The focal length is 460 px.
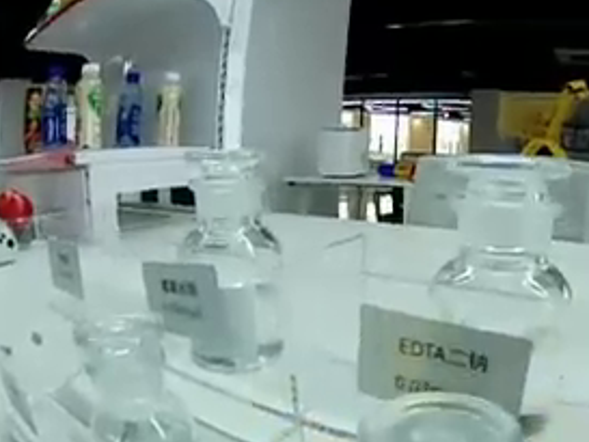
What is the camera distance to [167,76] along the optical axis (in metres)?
1.019

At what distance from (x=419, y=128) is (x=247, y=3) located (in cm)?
425.1

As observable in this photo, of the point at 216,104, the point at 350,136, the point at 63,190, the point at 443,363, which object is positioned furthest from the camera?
the point at 350,136

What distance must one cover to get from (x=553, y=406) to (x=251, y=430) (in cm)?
9.8

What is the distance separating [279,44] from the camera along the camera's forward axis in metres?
2.909

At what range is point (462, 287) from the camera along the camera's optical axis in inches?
4.75

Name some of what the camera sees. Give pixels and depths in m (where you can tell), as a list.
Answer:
- clear acrylic reagent rack (277, 421)
- label reading EDTA (443, 361): 0.115 m

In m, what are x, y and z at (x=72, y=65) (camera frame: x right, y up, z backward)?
(-2.644, 1.705, -4.528)

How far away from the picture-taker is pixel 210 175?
0.185m

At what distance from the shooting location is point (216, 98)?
40.40 inches

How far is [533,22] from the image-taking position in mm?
3980

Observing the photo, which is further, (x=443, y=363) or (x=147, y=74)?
(x=147, y=74)

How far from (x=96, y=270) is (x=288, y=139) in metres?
2.887

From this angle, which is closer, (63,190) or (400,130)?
(63,190)

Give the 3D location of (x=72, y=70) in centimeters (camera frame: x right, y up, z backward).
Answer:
(-262.8, 165.2, -452.0)

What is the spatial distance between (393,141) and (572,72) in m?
2.247

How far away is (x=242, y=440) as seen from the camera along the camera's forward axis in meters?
0.142

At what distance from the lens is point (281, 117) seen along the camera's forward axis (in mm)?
3007
